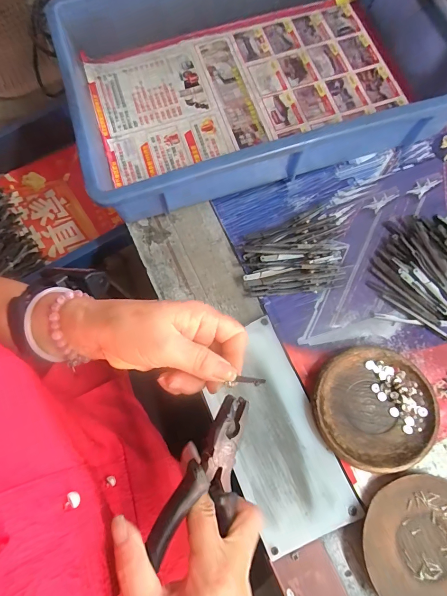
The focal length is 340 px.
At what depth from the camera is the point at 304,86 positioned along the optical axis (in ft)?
1.482

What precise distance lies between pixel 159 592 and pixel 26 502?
0.339 ft

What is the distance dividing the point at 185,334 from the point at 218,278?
13.7 cm

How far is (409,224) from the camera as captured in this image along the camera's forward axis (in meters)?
0.396

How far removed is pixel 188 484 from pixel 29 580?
0.100 metres

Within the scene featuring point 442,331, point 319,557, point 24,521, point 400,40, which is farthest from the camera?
point 400,40

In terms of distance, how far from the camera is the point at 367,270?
382mm

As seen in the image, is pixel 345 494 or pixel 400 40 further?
pixel 400 40

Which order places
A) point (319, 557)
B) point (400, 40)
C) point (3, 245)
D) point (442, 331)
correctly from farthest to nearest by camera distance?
1. point (3, 245)
2. point (400, 40)
3. point (442, 331)
4. point (319, 557)

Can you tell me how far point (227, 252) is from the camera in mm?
387

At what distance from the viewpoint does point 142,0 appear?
0.416 metres

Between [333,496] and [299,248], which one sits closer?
[333,496]

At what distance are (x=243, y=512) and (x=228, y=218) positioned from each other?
294 mm

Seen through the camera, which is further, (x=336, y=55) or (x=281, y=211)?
(x=336, y=55)

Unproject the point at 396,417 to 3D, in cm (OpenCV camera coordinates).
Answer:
(16.6, 11.5, 33.5)

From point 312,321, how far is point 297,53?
0.371 metres

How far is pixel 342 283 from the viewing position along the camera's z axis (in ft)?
1.227

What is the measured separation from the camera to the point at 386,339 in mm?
363

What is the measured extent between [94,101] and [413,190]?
42.1cm

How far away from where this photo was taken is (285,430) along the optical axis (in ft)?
1.067

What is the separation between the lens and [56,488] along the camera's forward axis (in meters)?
0.210

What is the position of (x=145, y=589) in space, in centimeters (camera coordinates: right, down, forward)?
(-5.0, 18.3, 20.8)

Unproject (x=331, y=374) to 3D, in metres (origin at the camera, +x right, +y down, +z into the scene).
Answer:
(0.104, 0.075, 0.336)
